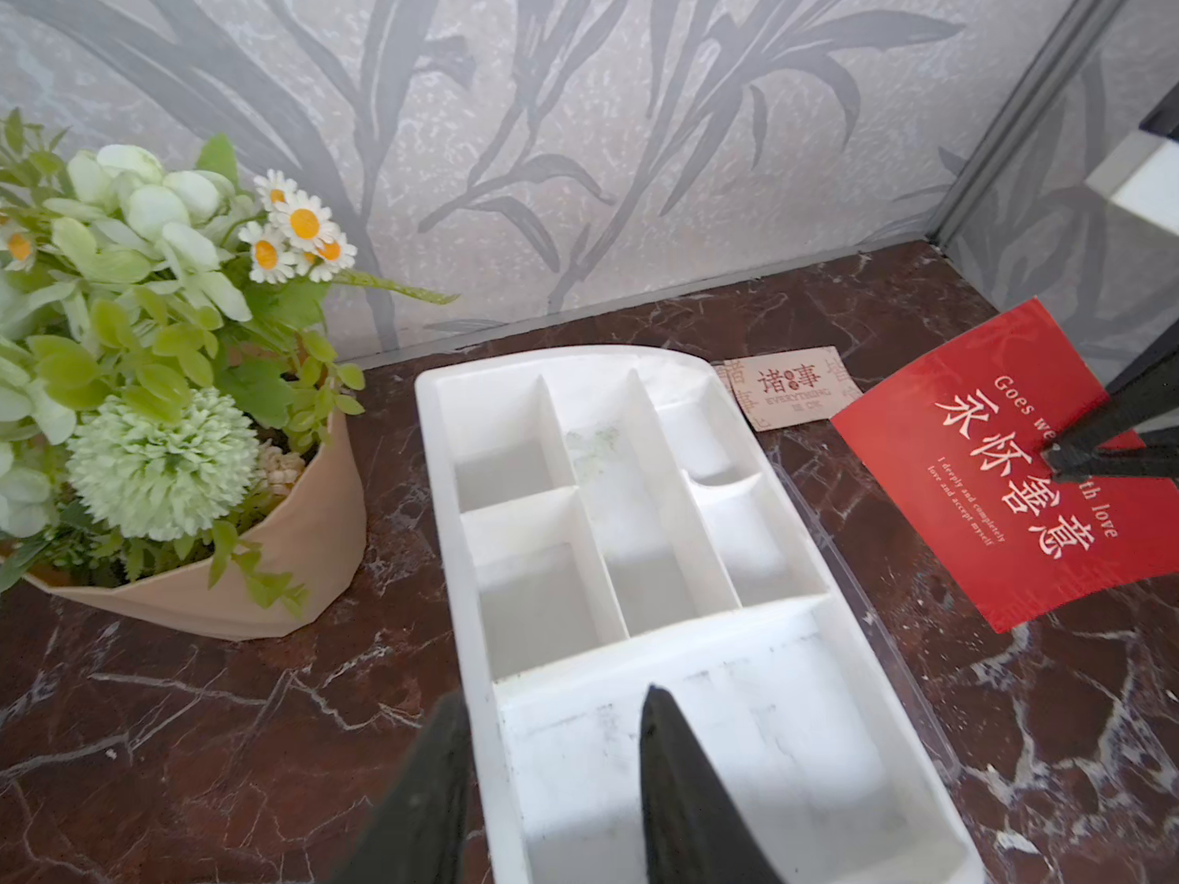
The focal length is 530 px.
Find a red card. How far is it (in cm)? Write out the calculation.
Position in the image: (949, 430)
Edges: (930, 353), (1103, 587)
Size in pixels = √((1103 − 930)² + (587 − 353)²) = 291 px
Real size ≈ 13.9 cm
Depth = focal length × real size ÷ size in pixels = 530 × 13.9 ÷ 291 = 25.3 cm
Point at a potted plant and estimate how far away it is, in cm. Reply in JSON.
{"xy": [124, 430], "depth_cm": 20.3}
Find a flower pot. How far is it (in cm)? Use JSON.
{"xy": [308, 535], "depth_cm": 33.8}
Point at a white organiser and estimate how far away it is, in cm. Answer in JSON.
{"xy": [634, 565], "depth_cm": 26.5}
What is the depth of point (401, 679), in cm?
42.2
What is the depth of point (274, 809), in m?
0.37
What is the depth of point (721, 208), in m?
0.65
